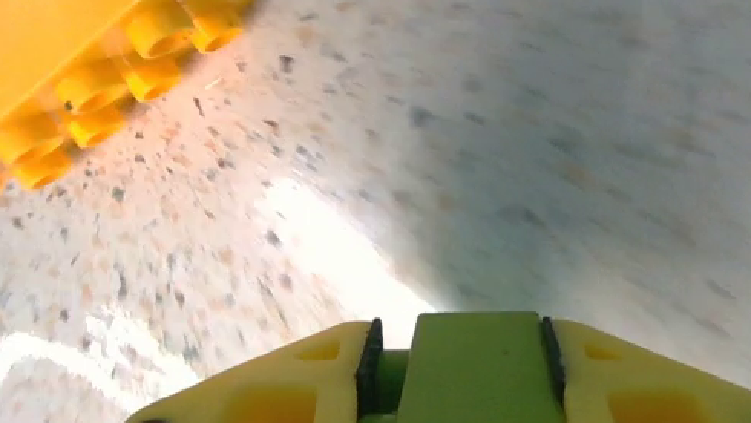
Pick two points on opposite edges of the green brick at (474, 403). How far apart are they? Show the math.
Physical size: about 1.8 cm
Endpoints: (400, 403), (557, 403)
Size in the image = 557 - 400 = 157 px
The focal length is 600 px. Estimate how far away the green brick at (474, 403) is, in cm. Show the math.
Depth = focal length * physical size / size in the image = 600 * 1.8 / 157 = 6.9 cm
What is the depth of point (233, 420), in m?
0.067
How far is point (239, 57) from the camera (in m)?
0.116
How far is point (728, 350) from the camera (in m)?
0.111
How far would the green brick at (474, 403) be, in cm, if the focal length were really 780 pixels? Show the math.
Depth = focal length * physical size / size in the image = 780 * 1.8 / 157 = 8.9 cm
